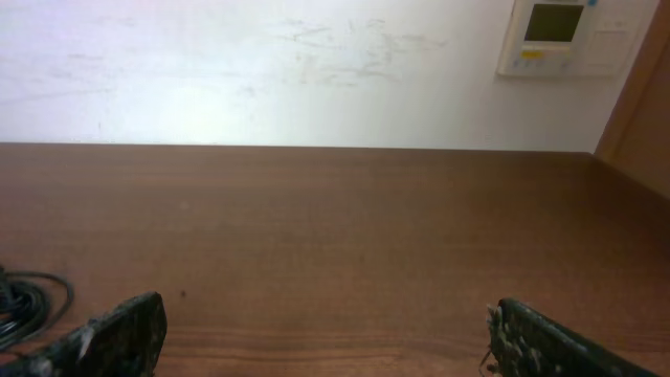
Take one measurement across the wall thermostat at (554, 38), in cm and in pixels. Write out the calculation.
Physical size ≈ 21.4 cm
Edges: (506, 38), (633, 38)
Size in the image = 633 − 506 = 127 px
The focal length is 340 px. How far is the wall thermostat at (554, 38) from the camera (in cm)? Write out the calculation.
Distance = focal length × physical size / size in the image = 340 × 21.4 / 127 = 57.3 cm
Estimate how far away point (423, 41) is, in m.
0.543
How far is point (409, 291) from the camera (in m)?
0.324
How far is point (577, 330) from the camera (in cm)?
29.3
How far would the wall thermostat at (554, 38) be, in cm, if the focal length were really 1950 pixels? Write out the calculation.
Distance = focal length × physical size / size in the image = 1950 × 21.4 / 127 = 328.6 cm
